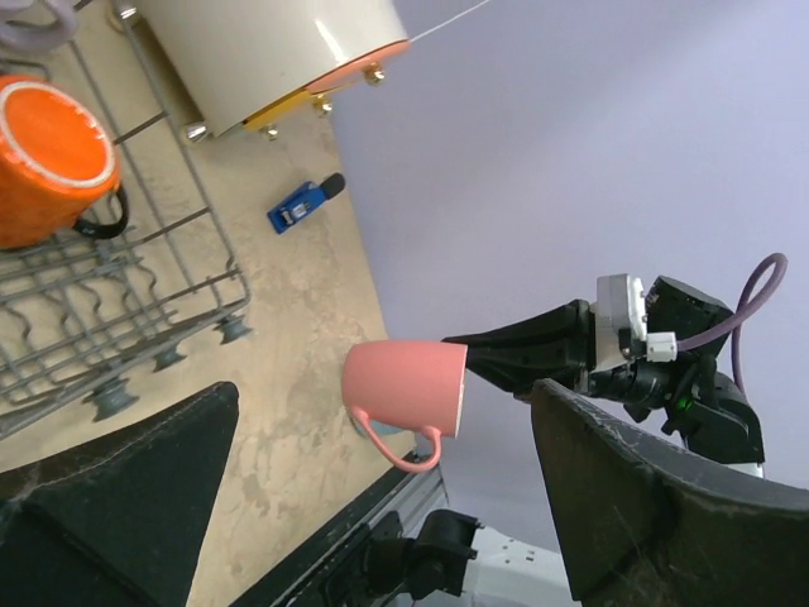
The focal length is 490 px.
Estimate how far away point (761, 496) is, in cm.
6.2
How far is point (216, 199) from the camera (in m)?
0.567
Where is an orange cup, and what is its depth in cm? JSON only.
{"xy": [57, 152], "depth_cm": 30.3}
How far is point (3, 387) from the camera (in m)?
0.323
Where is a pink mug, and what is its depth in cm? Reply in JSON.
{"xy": [400, 382], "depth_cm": 41.2}
